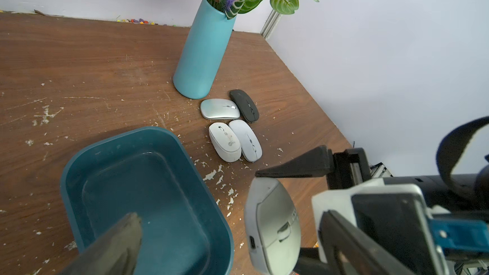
Reading the photo as a north-up map, which of the black mouse or the vase would you reach first when walking in from its southern edge?
the black mouse

With only the camera's flash as light, would the black mouse receive more flash light than the vase?
no

In a re-render with exponential distance fog, which would show stronger contrast, the black mouse or the vase?
the vase

